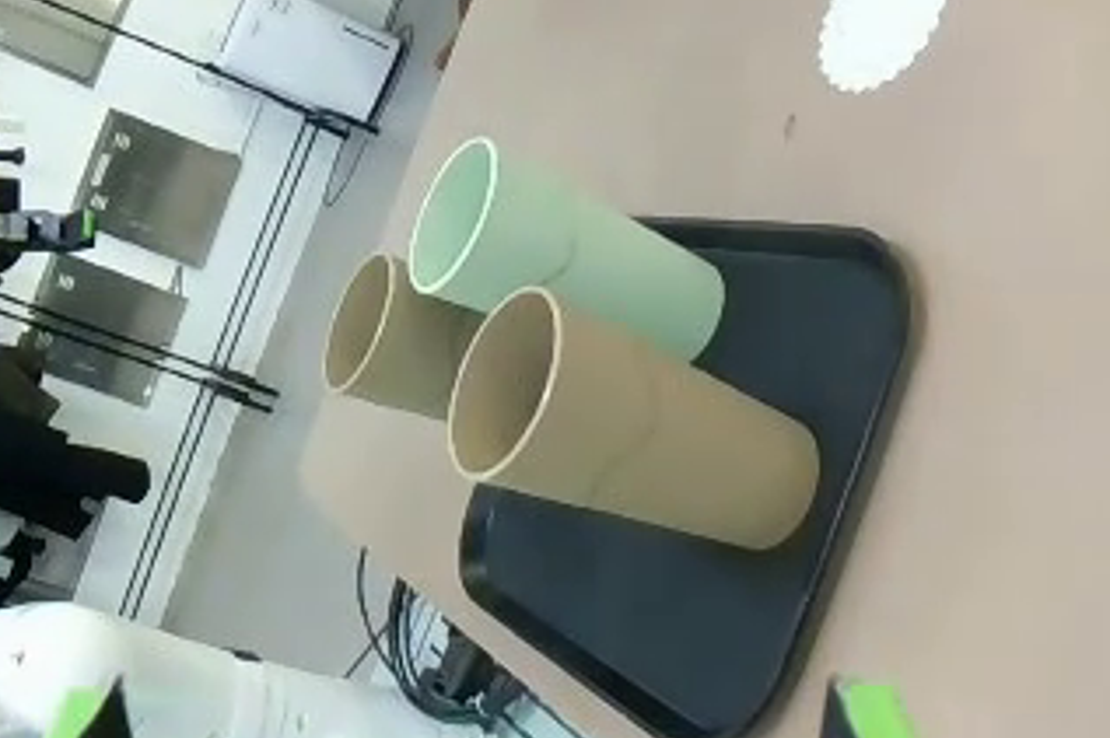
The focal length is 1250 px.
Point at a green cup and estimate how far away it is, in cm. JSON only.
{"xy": [509, 225], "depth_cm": 61.1}
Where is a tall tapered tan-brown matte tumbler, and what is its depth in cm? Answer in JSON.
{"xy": [569, 410], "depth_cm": 49.6}
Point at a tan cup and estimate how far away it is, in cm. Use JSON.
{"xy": [397, 341], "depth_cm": 68.6}
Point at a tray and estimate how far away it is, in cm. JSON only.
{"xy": [688, 627], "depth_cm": 61.3}
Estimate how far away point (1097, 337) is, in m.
0.443
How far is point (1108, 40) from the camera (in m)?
0.477
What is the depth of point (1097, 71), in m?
0.479
